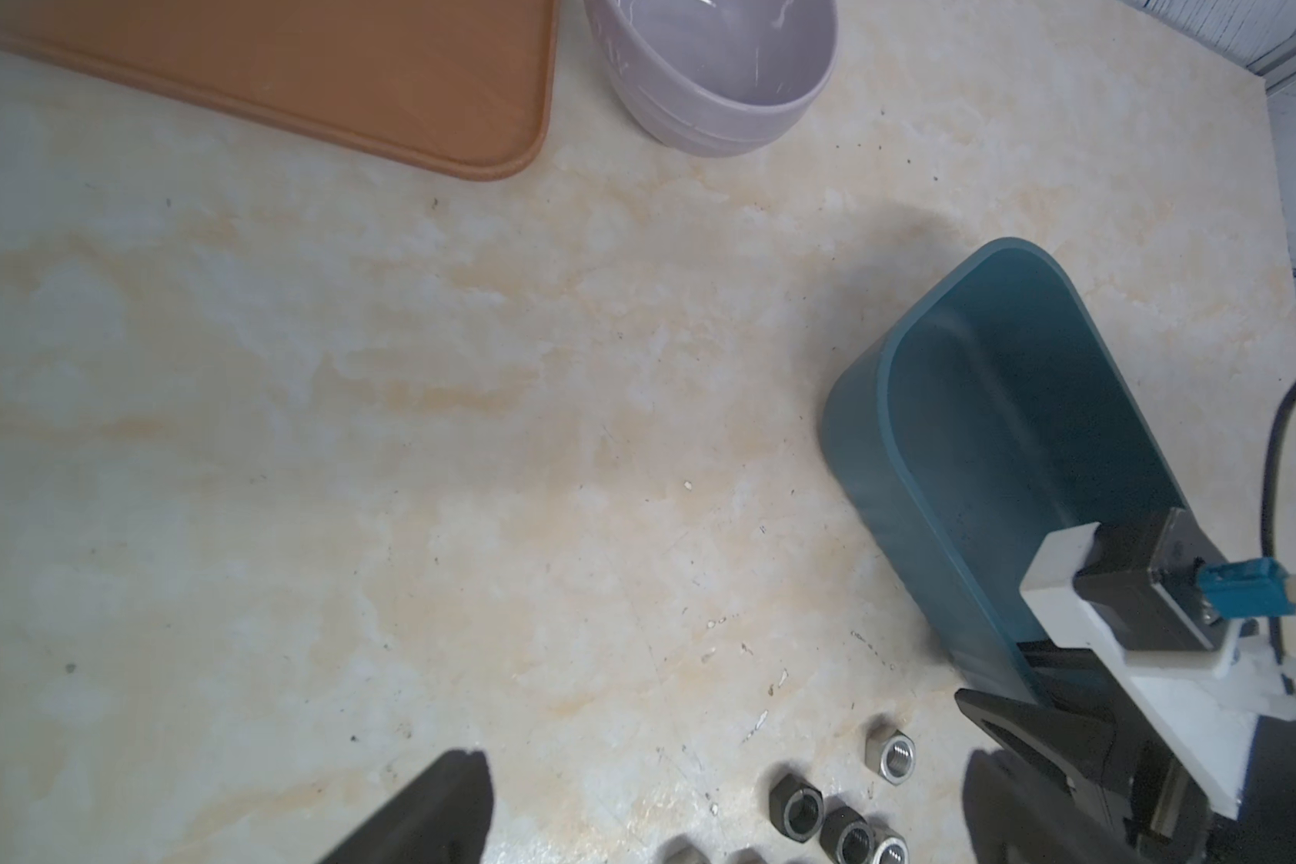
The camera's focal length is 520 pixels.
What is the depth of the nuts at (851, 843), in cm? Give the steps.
Actual span ≈ 2.9 cm
Edges: (826, 818), (870, 862)
Apparent span = sqrt((870 - 826)^2 + (862 - 818)^2) = 62 px
Depth = focal length * actual span / apparent span = 520 * 2.9 / 62 = 24.3 cm
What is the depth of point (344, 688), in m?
0.192
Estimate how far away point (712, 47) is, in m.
0.259
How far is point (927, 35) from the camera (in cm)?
35.7
